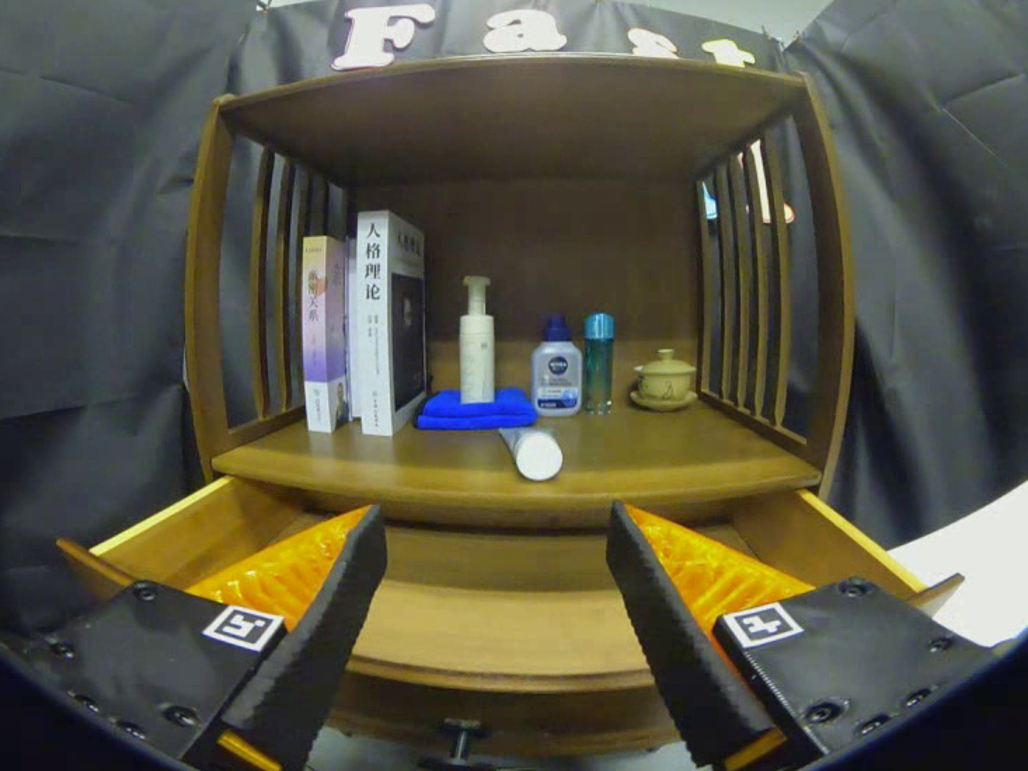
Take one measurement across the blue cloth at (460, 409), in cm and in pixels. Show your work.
Physical size ≈ 12.7 cm
Endpoints: (419, 411), (533, 407)
Apparent size = √((533 - 419)² + (411 - 407)²) = 114 px
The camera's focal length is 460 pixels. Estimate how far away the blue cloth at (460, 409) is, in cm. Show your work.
Depth = focal length × physical size / apparent size = 460 × 12.7 / 114 = 51.2 cm
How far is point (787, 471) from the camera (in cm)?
30.7
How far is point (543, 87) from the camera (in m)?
0.345
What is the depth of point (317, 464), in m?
0.363
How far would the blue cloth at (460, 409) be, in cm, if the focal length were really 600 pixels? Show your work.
Depth = focal length × physical size / apparent size = 600 × 12.7 / 114 = 66.8 cm
